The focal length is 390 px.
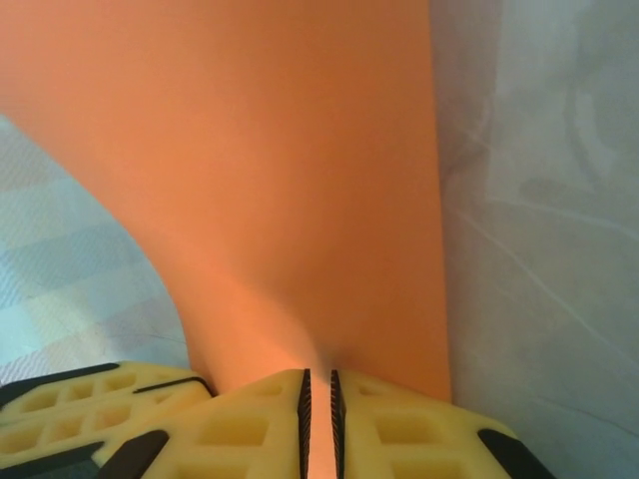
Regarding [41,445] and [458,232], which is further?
[41,445]

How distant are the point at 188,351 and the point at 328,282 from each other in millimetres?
85

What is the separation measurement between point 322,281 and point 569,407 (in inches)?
1.95

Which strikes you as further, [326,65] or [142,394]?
[142,394]

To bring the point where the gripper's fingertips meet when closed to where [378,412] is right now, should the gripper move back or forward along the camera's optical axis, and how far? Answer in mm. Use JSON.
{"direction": "back", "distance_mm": 24}

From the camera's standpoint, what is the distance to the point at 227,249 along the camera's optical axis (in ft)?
0.345

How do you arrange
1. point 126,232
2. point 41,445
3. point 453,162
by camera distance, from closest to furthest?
point 453,162, point 41,445, point 126,232

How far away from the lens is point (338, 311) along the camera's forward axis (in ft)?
0.285

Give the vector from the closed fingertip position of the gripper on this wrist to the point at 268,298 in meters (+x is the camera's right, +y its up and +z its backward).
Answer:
(-0.014, 0.020, -0.008)

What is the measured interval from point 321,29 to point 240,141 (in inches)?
1.24

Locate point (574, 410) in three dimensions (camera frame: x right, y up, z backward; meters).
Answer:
(0.042, -0.028, -0.063)

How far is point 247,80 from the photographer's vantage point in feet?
0.263

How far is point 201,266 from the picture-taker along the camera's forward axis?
118mm

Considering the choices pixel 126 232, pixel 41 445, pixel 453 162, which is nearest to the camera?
pixel 453 162

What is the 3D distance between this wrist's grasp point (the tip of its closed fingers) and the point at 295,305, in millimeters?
20

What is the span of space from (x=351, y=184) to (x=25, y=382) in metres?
0.143

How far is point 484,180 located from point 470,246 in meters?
0.012

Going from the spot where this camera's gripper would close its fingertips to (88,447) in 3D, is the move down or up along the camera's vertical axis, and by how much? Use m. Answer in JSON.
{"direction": "down", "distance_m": 0.023}

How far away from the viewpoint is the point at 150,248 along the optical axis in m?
0.137

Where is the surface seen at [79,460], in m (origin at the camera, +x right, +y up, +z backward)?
(-0.063, -0.059, -0.104)

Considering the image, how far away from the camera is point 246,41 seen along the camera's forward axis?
3.01 inches

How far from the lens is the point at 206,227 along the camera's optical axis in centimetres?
10.8

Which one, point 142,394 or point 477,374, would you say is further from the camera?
point 142,394

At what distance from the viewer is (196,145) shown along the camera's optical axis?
9.8cm

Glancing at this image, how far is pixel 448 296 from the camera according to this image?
7.1 centimetres

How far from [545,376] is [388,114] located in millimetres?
51

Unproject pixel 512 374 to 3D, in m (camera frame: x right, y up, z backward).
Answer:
(0.035, -0.023, -0.068)
